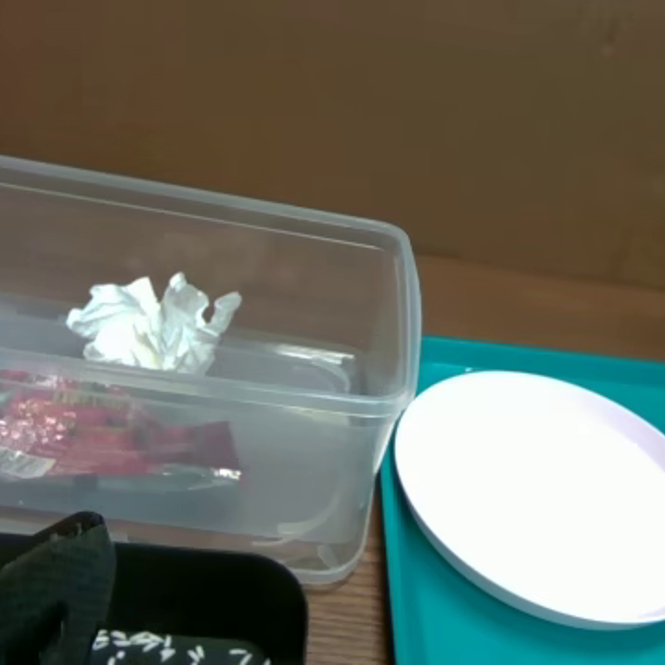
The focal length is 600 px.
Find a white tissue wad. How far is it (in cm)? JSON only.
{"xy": [148, 333], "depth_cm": 32.8}
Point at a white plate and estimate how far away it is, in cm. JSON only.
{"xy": [562, 501], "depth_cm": 33.9}
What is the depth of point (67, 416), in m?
0.239
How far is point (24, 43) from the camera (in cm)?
51.2
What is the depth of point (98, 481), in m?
0.264
